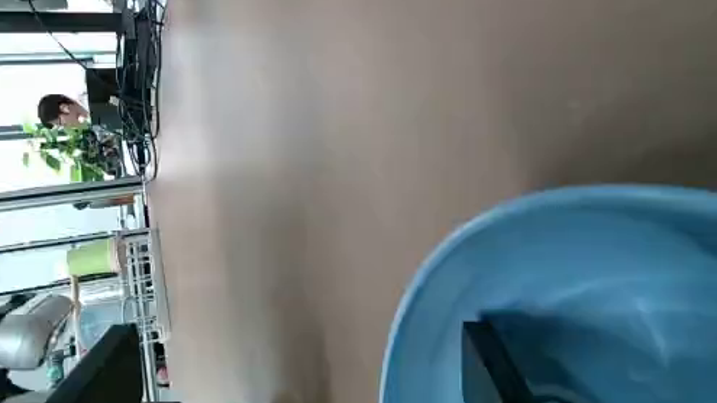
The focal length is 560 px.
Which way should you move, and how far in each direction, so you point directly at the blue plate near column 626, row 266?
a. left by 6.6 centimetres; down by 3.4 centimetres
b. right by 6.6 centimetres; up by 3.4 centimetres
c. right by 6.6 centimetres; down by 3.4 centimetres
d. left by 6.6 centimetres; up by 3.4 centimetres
b. right by 6.6 centimetres; up by 3.4 centimetres

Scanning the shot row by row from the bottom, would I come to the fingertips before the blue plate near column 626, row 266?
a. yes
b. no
a. yes

